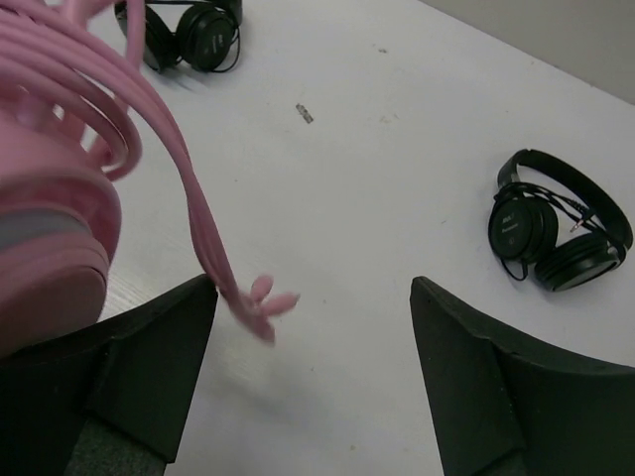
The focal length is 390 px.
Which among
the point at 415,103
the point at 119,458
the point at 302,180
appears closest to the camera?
the point at 119,458

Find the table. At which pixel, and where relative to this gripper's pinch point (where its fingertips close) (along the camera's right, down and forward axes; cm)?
(396, 149), offset (8.9, -12.1, 31.1)

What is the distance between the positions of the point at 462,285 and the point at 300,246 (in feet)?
0.56

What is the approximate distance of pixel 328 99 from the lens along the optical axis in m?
0.48

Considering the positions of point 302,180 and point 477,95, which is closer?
point 302,180

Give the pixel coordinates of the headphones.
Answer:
[44, 228]

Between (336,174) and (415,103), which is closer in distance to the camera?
(336,174)

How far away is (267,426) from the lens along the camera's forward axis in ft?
1.02

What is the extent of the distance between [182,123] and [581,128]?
0.52 meters

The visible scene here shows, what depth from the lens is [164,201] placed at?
15.14 inches

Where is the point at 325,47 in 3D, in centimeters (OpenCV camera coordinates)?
(0.0, -25.3, 52.2)

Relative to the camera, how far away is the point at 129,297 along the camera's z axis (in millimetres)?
339

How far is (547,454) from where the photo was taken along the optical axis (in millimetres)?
62

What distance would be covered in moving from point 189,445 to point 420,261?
0.26 m

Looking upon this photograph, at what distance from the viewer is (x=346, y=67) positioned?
0.51 meters

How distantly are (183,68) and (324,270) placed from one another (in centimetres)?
30.3

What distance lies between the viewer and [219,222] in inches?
15.11

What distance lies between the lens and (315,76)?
1.618 feet

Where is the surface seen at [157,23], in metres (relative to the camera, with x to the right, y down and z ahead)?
(-0.182, -0.228, 0.415)
